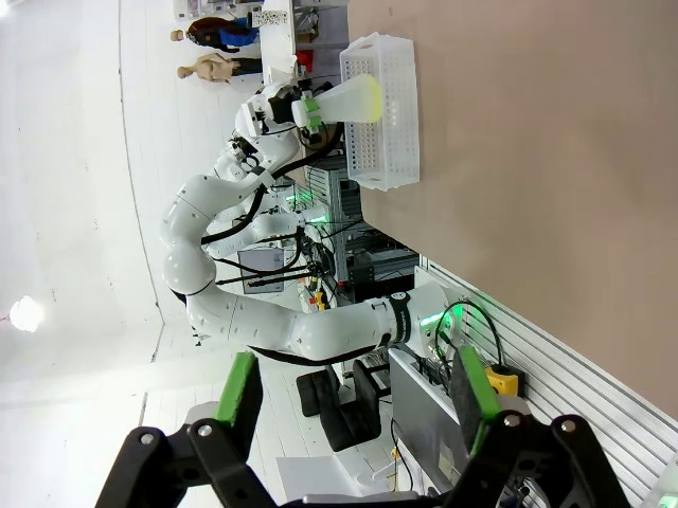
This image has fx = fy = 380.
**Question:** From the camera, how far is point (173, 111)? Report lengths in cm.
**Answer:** ~319.1 cm.

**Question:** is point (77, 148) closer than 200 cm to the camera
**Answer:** No.

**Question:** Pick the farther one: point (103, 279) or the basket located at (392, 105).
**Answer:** Point (103, 279).

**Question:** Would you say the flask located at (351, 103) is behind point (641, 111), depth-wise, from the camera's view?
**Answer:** Yes.

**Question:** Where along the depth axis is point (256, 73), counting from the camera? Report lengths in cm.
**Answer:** ~321.0 cm.

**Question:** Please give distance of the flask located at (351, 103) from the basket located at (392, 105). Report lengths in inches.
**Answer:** ~3.9 in.

